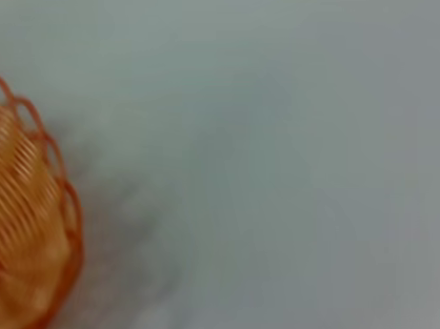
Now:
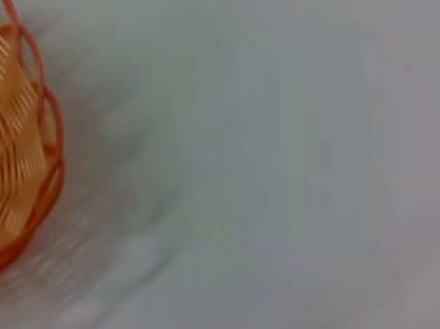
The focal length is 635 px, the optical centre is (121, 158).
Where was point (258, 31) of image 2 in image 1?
[254, 121]
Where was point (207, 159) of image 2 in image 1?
[213, 235]
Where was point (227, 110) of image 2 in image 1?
[229, 192]
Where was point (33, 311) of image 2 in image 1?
out of view
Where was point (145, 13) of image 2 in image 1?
[155, 112]
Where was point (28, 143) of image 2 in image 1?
[52, 228]
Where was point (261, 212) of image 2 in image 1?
[263, 281]
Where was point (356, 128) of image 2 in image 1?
[346, 201]
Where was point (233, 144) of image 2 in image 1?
[235, 221]
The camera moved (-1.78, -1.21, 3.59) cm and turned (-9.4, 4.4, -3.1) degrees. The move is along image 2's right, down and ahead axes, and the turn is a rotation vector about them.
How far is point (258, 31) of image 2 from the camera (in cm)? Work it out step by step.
Same point in image 1: (254, 121)
Lens distortion: small
Without the rotation = (254, 121) rotated by (9.4, -4.4, 3.1) degrees = (211, 22)
Parallax in x = 211 − 258 = -47 px
Pixels from centre = 211 − 121 = 90 px
Depth = (focal length × move right − pixels from centre × move ahead) ÷ parallax = (635 × (-1.78) − 90 × 3.59) ÷ (-47) = (-1130.3 − 323.1) ÷ (-47) = -1453.4 ÷ (-47) = 30.9 cm
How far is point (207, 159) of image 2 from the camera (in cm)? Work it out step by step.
Same point in image 1: (213, 235)
Lens distortion: small
Without the rotation = (213, 235) rotated by (9.4, -4.4, 3.1) degrees = (162, 134)
Parallax in x = 162 − 207 = -45 px
Pixels from centre = 162 − 121 = 41 px
Depth = (focal length × move right − pixels from centre × move ahead) ÷ parallax = (635 × (-1.78) − 41 × 3.59) ÷ (-45) = (-1130.3 − 147.19) ÷ (-45) = -1277.49 ÷ (-45) = 28.4 cm
